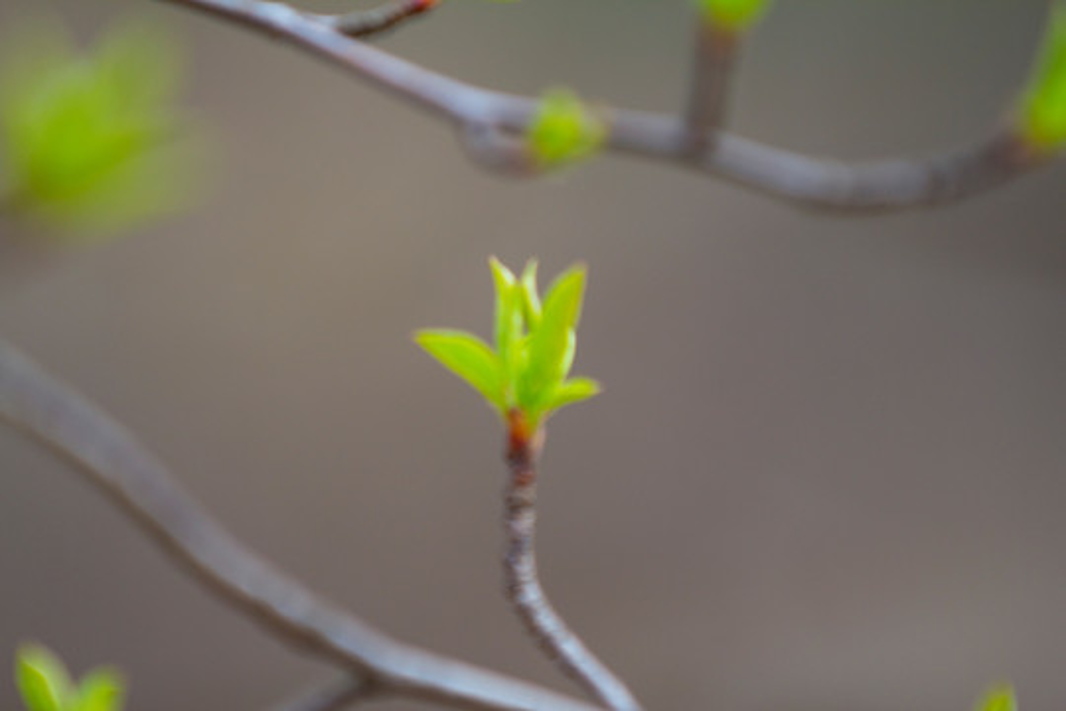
Q: depth from camera for the green sprout at pixel [522, 346]
A: 9.0 inches B: 18.6 inches C: 13.0 inches
A: A: 9.0 inches
Q: the spot at [749, 160] further than 7 inches from cam
A: Yes B: No
A: A: Yes
Q: How much is the distance from the green sprout at pixel [522, 346] to the small green leaf at pixel [553, 336]?
A: 0.4 inches B: 0.8 inches C: 1.6 inches
A: A: 0.4 inches
Q: I need to know: is the blurred green leaf at pixel [466, 362] over 4 inches from the camera?
A: Yes B: No
A: A: Yes
Q: What distance is the small green leaf at pixel [553, 336] from the camera at?
A: 18.3 inches B: 8.7 inches C: 38.5 inches
A: B: 8.7 inches
Q: Which is farther out, the spot at [798, 186] or the spot at [522, 555]?
A: the spot at [522, 555] B: the spot at [798, 186]
A: B: the spot at [798, 186]
Q: Camera distance of the spot at [1039, 137]?
A: 17.5 inches B: 12.2 inches
A: B: 12.2 inches
Q: Please give distance of the spot at [749, 160] from the blurred green leaf at pixel [466, 362].
A: 2.3 inches B: 4.7 inches C: 9.8 inches
A: B: 4.7 inches
